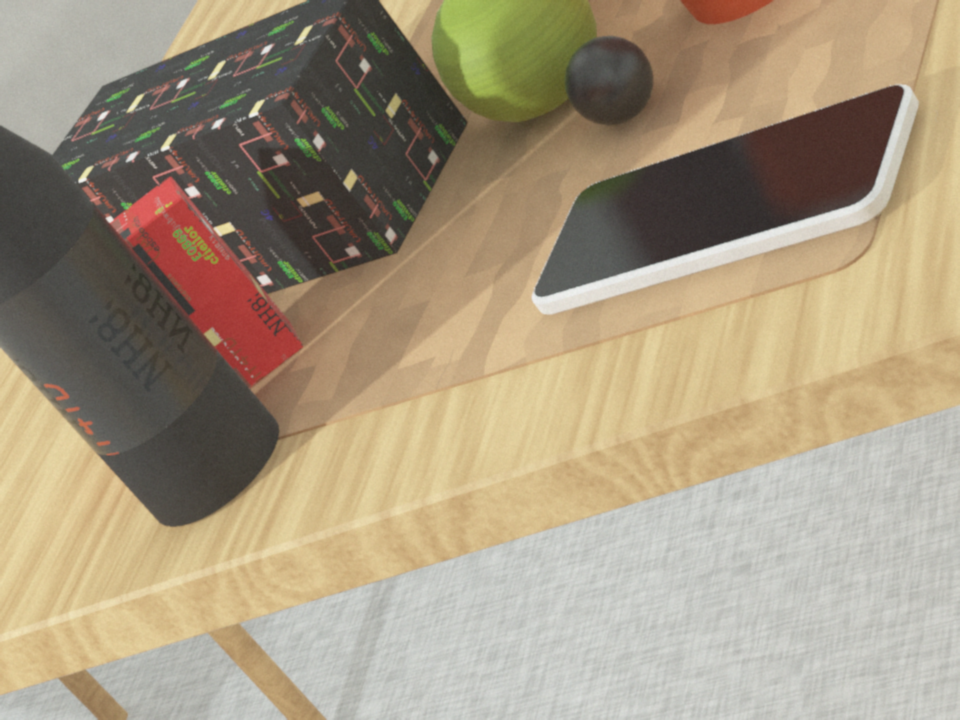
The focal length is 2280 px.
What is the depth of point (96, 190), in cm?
96.9
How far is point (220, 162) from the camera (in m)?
0.931
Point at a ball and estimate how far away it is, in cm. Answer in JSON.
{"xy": [609, 80], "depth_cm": 88.0}
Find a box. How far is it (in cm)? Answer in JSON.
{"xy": [279, 138], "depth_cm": 91.0}
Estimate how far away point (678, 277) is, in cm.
78.7
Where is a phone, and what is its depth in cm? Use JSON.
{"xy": [730, 200], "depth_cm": 79.0}
